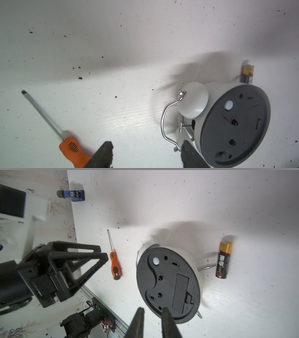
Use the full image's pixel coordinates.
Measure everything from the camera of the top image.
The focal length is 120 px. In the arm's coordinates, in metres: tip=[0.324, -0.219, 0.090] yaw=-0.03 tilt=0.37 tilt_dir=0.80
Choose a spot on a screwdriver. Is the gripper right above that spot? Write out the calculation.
Screwdriver: at (69, 149)
Where the gripper would land: (134, 105)
Offset right in the image ~ -0.085 m
Offset up in the image ~ -0.041 m
Image right, in the arm's axes = (cos(yaw), sin(yaw)) = (cos(-0.03), sin(-0.03)) = (1.000, -0.030)
Image up, in the arm's axes = (-sin(yaw), cos(yaw)) = (0.030, 1.000)
Move = offset right * image right + offset up * image up = -0.085 * (1.000, -0.030) + (-0.041) * (0.030, 1.000) = (-0.086, -0.038) m
Goal = tip + move = (0.324, -0.219) + (-0.086, -0.038) = (0.238, -0.257) m
Length of the move = sqrt((-0.086)**2 + (-0.038)**2) = 0.094 m
Lined up (within 0.02 m)? 0.094 >= 0.02, so no
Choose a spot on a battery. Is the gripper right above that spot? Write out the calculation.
Battery: at (247, 74)
Where the gripper would land: (134, 105)
Offset right in the image ~ 0.196 m
Offset up in the image ~ 0.037 m
Image right, in the arm's axes = (cos(yaw), sin(yaw)) = (cos(-0.03), sin(-0.03)) = (1.000, -0.030)
Image up, in the arm's axes = (-sin(yaw), cos(yaw)) = (0.030, 1.000)
Move = offset right * image right + offset up * image up = 0.196 * (1.000, -0.030) + 0.037 * (0.030, 1.000) = (0.197, 0.031) m
Goal = tip + move = (0.324, -0.219) + (0.197, 0.031) = (0.521, -0.188) m
Length of the move = sqrt(0.197**2 + 0.031**2) = 0.199 m
Lined up (within 0.02 m)? 0.199 >= 0.02, so no
